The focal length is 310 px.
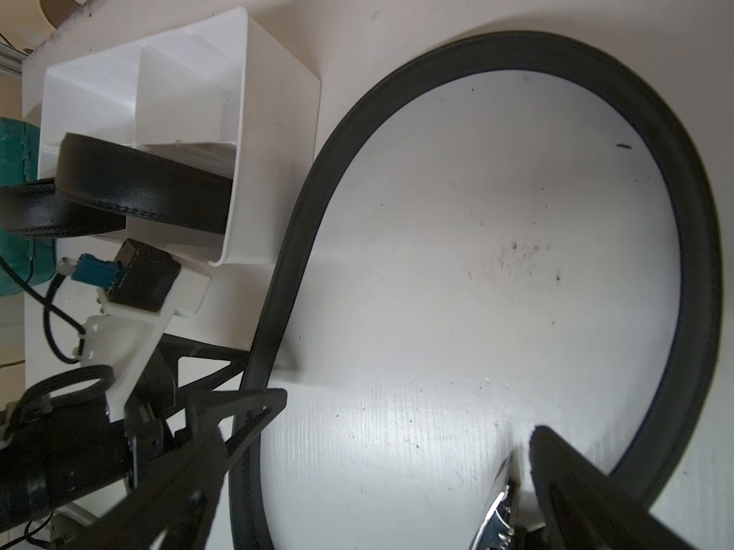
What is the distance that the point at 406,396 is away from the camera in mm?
229

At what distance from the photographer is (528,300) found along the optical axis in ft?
0.630

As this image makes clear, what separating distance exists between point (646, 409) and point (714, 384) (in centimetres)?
3.2

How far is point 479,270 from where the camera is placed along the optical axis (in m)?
0.205

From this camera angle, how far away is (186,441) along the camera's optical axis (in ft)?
0.695

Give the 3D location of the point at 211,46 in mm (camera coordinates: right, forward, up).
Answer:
(-130, 258, 179)

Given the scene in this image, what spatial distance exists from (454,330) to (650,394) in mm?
107

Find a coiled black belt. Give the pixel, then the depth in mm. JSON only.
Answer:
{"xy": [141, 191], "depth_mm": 194}

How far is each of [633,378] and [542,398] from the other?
0.157 ft

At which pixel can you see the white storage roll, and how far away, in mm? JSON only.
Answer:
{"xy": [279, 95], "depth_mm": 230}

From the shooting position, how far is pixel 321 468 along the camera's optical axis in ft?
0.860

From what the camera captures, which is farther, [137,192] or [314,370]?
[314,370]

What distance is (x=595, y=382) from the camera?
177 mm

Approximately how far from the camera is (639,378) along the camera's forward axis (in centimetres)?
16.8

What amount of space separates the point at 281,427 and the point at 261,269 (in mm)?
136

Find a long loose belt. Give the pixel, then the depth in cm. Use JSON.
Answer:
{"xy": [522, 44], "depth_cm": 18.7}

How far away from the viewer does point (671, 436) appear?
0.152 m

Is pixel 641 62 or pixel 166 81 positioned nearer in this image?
pixel 641 62

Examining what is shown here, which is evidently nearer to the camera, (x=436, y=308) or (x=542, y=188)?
(x=542, y=188)

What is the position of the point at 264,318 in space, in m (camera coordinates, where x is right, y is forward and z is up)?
(-0.087, 0.265, -0.035)
